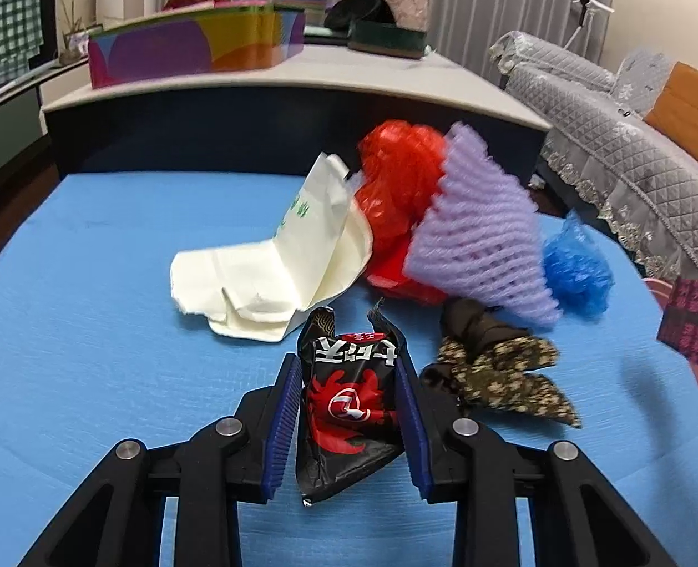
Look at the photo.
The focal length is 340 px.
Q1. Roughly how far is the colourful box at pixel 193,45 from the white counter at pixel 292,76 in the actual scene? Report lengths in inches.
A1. 4.6 inches

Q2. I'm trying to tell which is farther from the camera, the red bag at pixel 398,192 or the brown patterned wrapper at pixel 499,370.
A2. the red bag

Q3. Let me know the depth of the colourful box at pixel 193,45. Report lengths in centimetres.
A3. 25.8 centimetres

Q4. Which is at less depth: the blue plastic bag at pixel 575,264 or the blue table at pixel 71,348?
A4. the blue table

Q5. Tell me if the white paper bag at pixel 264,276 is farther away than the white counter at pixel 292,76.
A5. no

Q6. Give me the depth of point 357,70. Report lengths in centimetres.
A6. 32.7 centimetres

